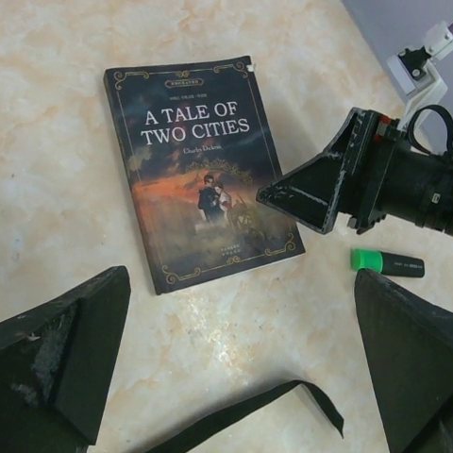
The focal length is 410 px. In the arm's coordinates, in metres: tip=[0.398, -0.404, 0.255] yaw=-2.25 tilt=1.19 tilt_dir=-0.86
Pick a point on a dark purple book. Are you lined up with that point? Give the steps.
Dark purple book: at (189, 113)
Going straight down, the gripper lands at: (129, 316)
Error right in the picture ≈ 0.037 m
Error up in the picture ≈ 0.190 m
Picture right, in the arm's axes = (cos(yaw), sin(yaw)) = (cos(-2.25), sin(-2.25)) = (-0.628, -0.778)
Picture up, in the arm's axes = (-sin(yaw), cos(yaw)) = (0.778, -0.628)
Move = error right × picture right + error up × picture up = 0.037 × (-0.628, -0.778) + 0.190 × (0.778, -0.628) = (0.125, -0.148) m
Target = tip + move = (0.398, -0.404) + (0.125, -0.148) = (0.523, -0.552) m
Length of the move = √(0.125² + (-0.148)²) = 0.194 m
Lined up (within 0.02 m)? 0.194 ≥ 0.02, so no
